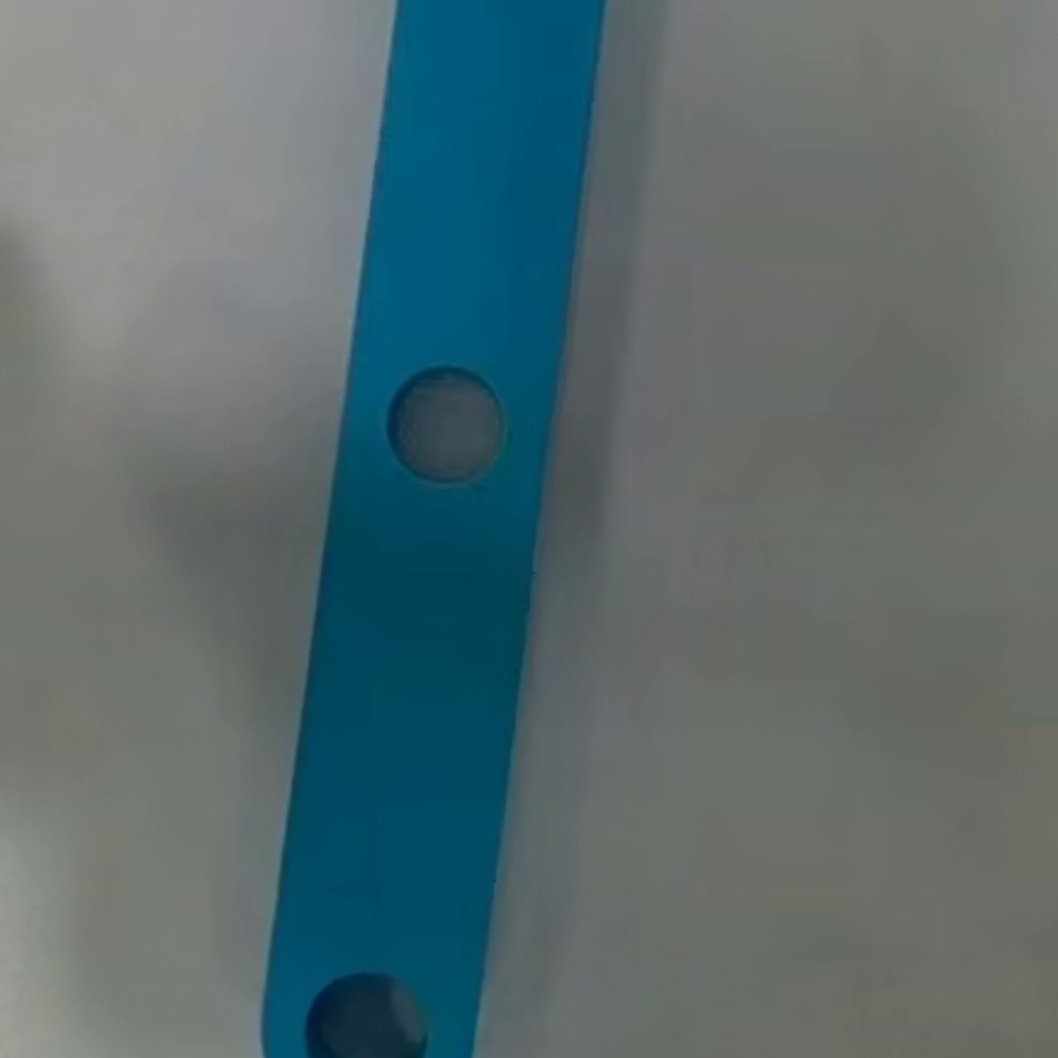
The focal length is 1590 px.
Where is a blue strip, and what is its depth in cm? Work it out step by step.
Location: (397, 798)
Edges: (339, 439), (547, 466)
Size in pixels = √((547 - 339)² + (466 - 439)²) = 210 px
True size ≈ 1.8 cm
Distance from the camera = focal length · true size / size in pixels = 1590 · 1.8 / 210 = 13.6 cm
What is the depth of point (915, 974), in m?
0.136
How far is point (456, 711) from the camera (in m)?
0.132
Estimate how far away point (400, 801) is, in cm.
13.1
